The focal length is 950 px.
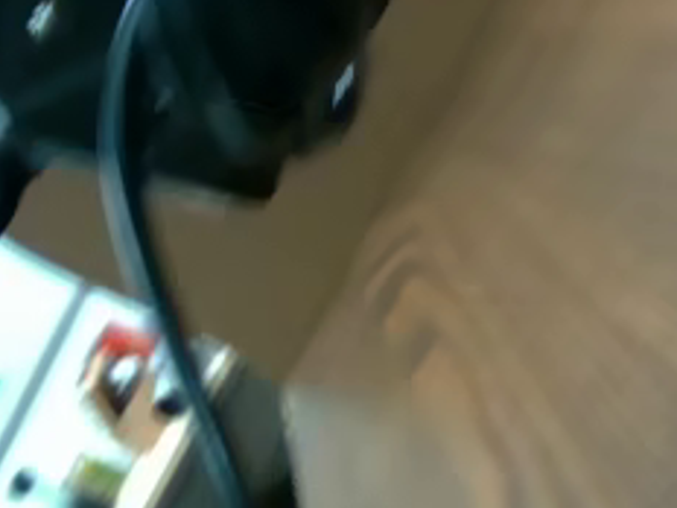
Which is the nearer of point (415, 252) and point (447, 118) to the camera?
point (415, 252)

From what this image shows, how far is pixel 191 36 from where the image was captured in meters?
0.094

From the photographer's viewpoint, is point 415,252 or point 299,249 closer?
point 415,252

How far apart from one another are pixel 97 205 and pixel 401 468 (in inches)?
17.25

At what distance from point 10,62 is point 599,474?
28.8 centimetres

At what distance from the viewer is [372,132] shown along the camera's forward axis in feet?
3.011

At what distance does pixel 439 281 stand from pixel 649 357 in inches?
11.75

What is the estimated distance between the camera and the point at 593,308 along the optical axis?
449 millimetres

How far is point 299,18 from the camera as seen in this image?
9.1 centimetres

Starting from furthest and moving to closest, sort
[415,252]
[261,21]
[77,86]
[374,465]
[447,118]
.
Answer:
[447,118] > [415,252] > [374,465] > [77,86] > [261,21]

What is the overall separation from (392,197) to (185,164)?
71.8 cm

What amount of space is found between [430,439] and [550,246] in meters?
0.135

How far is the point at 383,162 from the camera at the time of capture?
926mm

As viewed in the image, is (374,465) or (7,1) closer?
(7,1)

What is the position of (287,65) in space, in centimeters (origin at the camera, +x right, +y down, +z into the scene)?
(-0.5, -1.9, 9.6)

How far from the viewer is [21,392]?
7.528 ft

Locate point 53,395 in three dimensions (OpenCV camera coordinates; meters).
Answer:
(-0.647, 0.327, 2.273)

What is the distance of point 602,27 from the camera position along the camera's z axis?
608 mm

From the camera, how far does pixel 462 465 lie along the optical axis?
0.503m

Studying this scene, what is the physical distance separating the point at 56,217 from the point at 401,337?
0.371 meters

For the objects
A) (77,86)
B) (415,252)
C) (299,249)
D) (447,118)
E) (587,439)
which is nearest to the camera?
(77,86)

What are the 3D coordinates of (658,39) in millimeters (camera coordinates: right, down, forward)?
(182, -122, 519)

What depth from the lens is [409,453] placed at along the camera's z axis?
22.85 inches
